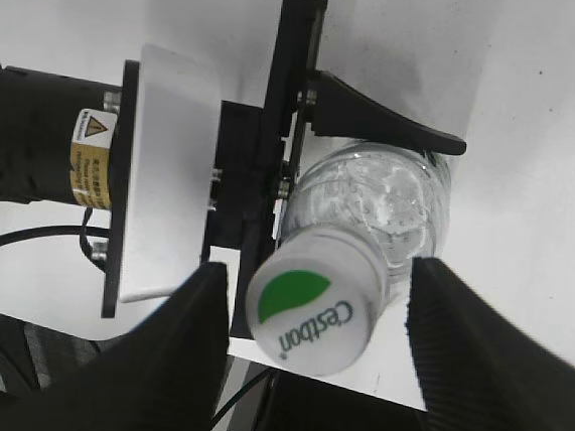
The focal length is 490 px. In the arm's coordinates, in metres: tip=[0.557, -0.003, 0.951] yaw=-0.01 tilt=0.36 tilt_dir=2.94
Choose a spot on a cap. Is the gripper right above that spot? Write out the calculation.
Cap: pixel (313, 307)
Going straight down, the gripper lands at: (321, 293)
Error right in the image ≈ -0.002 m
Error up in the image ≈ -0.005 m
Image right, in the arm's axes = (cos(yaw), sin(yaw)) = (cos(-0.01), sin(-0.01)) = (1.000, -0.010)
Image up, in the arm's axes = (-sin(yaw), cos(yaw)) = (0.010, 1.000)
Move = error right × image right + error up × image up = -0.002 × (1.000, -0.010) + (-0.005) × (0.010, 1.000) = (-0.002, -0.005) m
Target = tip + move = (0.557, -0.003) + (-0.002, -0.005) = (0.555, -0.008) m
Distance to move = √((-0.002)² + (-0.005)²) = 0.005 m
Lined up (within 0.02 m)? 0.005 < 0.02, so yes
